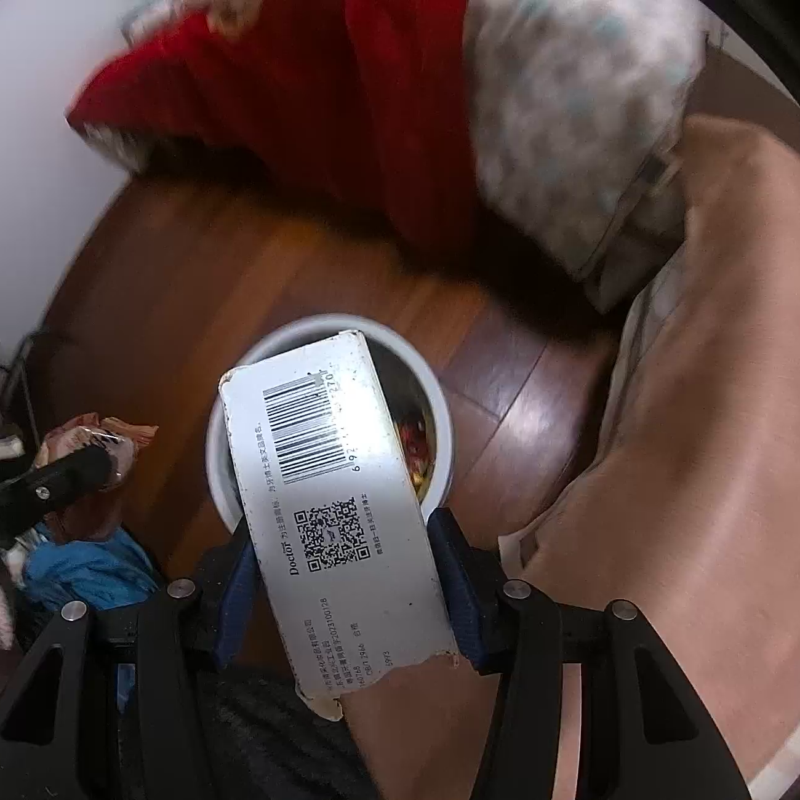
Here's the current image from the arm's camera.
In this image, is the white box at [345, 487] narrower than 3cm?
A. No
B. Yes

A

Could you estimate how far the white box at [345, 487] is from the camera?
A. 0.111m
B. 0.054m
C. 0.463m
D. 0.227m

A

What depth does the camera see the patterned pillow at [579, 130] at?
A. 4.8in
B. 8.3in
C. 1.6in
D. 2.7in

B

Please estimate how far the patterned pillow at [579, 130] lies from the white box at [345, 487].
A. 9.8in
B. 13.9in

B

